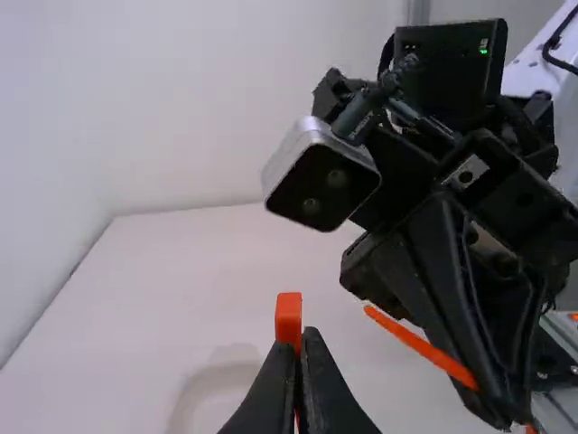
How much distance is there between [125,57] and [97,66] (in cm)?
6.4

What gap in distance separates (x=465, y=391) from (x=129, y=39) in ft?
2.881

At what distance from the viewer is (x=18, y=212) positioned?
1.970ft

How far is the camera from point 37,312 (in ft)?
2.017

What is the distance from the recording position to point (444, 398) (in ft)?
1.398

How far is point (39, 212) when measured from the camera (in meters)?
0.654

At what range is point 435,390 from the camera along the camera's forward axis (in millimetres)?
437

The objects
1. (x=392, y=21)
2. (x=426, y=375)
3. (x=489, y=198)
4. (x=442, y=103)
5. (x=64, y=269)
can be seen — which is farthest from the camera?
(x=392, y=21)

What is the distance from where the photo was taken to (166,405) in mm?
400

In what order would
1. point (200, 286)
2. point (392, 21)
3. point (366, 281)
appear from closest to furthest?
point (366, 281) → point (200, 286) → point (392, 21)

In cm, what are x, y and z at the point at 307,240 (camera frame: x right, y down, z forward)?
(2.3, 4.4, 77.0)

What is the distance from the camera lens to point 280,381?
66 millimetres

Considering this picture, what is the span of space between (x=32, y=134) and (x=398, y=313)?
2.475 feet

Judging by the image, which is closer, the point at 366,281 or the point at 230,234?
the point at 366,281

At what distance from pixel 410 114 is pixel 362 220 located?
0.064 m

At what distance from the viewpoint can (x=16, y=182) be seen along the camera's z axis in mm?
607

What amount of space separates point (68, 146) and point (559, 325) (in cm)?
96.7

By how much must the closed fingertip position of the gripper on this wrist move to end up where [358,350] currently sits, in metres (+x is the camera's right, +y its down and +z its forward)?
(0.086, 0.150, 0.404)

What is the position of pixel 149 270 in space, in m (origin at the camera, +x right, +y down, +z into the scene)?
(-0.294, 0.100, 0.702)

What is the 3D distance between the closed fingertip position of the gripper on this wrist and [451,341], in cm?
5.7

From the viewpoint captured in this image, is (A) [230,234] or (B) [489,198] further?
(A) [230,234]

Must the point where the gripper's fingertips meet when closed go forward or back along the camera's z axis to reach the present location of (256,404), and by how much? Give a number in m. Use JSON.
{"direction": "back", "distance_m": 0.036}

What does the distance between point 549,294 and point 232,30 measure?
2.616 ft

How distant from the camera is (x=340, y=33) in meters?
0.793

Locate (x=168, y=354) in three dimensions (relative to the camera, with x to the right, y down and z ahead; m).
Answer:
(-0.187, 0.195, 0.510)

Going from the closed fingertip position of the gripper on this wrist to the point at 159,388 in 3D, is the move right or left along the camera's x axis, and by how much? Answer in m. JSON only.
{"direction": "left", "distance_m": 0.181}

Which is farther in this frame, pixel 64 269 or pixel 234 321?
pixel 64 269
